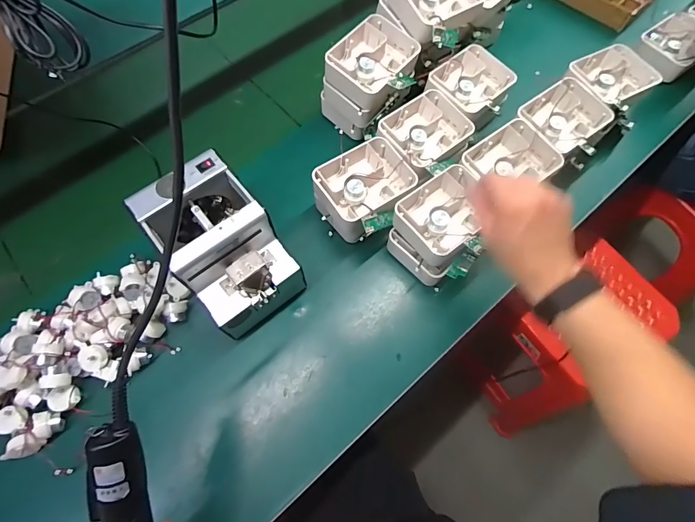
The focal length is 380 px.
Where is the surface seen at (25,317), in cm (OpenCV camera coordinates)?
(-43.3, 7.6, 51.5)

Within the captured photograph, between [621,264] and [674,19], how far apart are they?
1.570ft

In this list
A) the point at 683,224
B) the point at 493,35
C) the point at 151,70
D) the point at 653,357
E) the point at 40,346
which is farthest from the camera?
the point at 683,224

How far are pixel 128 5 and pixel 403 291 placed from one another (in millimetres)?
954

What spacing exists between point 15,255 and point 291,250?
1.453 ft

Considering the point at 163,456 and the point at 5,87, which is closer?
the point at 163,456

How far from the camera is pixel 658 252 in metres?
1.29

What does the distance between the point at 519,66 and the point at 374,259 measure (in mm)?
554

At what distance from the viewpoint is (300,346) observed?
0.54 m

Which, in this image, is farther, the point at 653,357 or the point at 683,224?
the point at 683,224

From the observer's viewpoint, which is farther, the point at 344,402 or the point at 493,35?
the point at 493,35

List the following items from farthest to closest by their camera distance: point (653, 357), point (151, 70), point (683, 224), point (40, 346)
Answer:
point (683, 224) > point (151, 70) > point (40, 346) > point (653, 357)

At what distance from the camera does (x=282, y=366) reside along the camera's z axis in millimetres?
531

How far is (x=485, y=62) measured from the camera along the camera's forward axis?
2.117 ft

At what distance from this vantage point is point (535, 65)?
0.79 metres

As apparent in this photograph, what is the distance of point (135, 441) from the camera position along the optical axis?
326mm

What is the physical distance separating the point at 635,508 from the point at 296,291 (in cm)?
40.8

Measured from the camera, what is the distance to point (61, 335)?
0.51m

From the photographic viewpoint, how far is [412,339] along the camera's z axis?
1.766ft

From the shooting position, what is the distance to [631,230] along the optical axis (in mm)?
1346

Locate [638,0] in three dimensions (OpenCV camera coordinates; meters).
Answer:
(0.566, -0.507, 0.746)

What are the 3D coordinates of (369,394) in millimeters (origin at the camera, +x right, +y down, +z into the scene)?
(30, 181, 517)

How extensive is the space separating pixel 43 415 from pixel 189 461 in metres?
0.18
